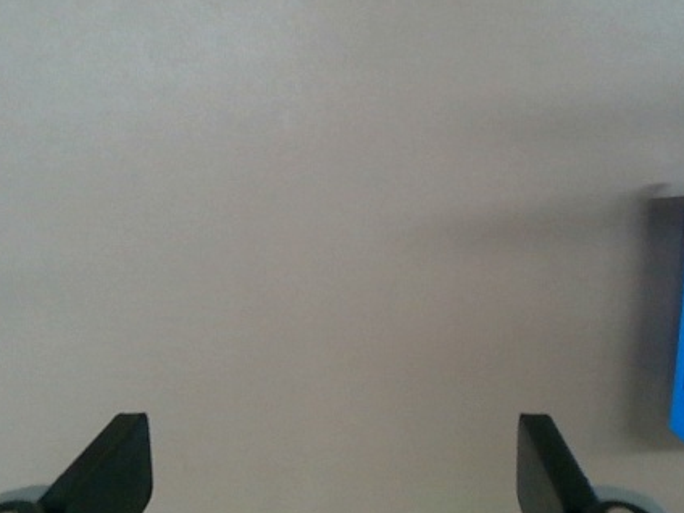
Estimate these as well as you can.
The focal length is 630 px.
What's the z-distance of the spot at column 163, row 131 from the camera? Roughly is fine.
58 cm.

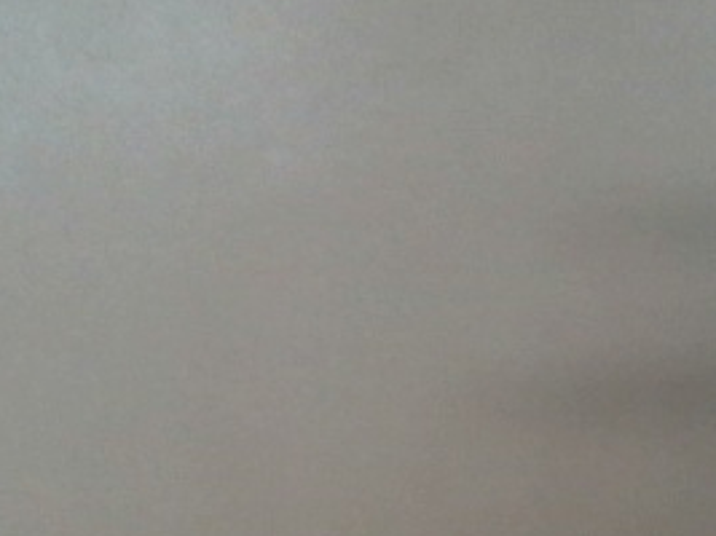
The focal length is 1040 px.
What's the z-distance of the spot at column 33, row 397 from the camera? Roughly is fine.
63 cm.

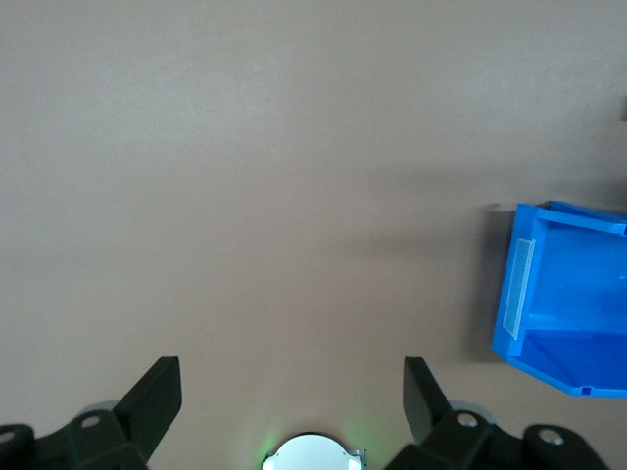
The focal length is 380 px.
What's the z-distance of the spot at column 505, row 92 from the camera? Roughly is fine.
54 cm.

